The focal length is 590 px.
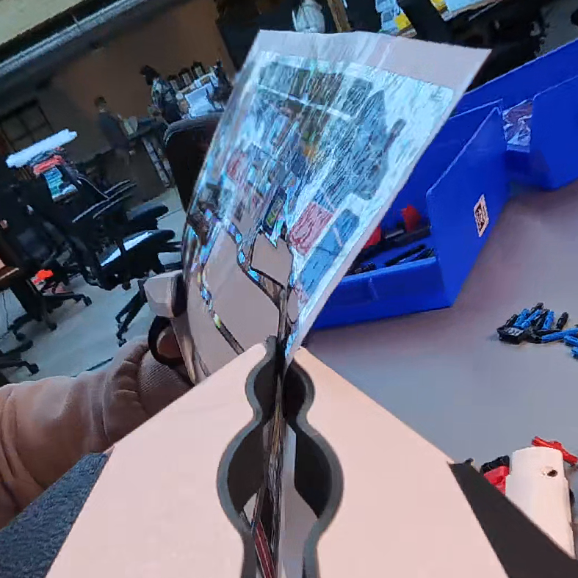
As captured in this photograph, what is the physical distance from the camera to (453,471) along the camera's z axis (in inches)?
3.53

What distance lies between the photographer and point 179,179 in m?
0.389

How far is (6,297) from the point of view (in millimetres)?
4956

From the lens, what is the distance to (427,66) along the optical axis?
13.0cm

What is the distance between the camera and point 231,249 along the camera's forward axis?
204mm

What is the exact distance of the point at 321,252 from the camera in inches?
5.57

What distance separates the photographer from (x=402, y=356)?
478 millimetres
